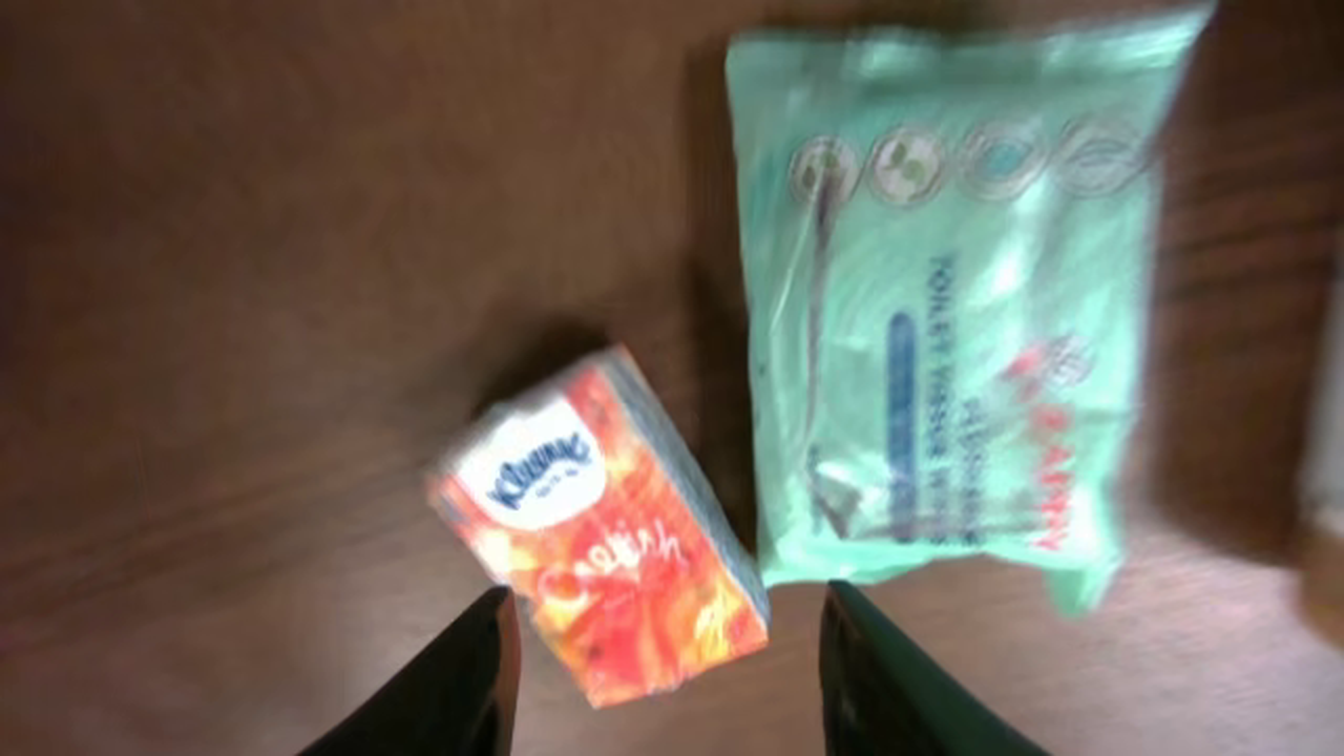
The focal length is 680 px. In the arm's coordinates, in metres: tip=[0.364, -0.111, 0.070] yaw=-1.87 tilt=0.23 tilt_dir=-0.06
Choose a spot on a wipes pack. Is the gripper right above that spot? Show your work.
Wipes pack: at (950, 181)
Spot straight below the gripper: (683, 476)
Gap right in the picture ~ 0.049 m
Gap up in the picture ~ 0.062 m
Picture right, in the arm's axes = (cos(yaw), sin(yaw)) = (cos(-1.87), sin(-1.87)) = (-0.295, -0.956)
Picture up, in the arm's axes = (-sin(yaw), cos(yaw)) = (0.956, -0.295)
Move = gap right * picture right + gap up * picture up = 0.049 * (-0.295, -0.956) + 0.062 * (0.956, -0.295) = (0.045, -0.065) m
Goal = tip + move = (0.364, -0.111) + (0.045, -0.065) = (0.409, -0.176) m
Length of the move = sqrt(0.045**2 + (-0.065)**2) = 0.079 m
Lined up (within 0.02 m)? 0.079 >= 0.02, so no
